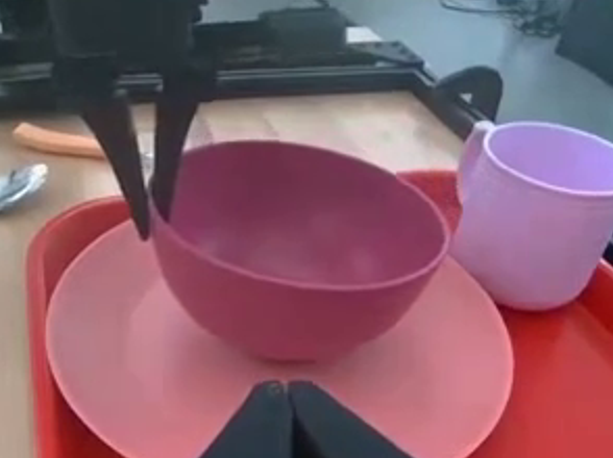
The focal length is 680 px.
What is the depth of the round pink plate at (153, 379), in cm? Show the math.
Actual size ≈ 22.7 cm
Opposite edges: (46, 340), (508, 393)
Size in the image = √((508 − 46)² + (393 − 340)²) = 465 px
Distance from the camera = focal length × actual size ÷ size in the image = 680 × 22.7 ÷ 465 = 33.2 cm
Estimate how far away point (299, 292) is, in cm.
27.7
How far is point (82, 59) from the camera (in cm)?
28.4
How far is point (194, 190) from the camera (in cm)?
36.4
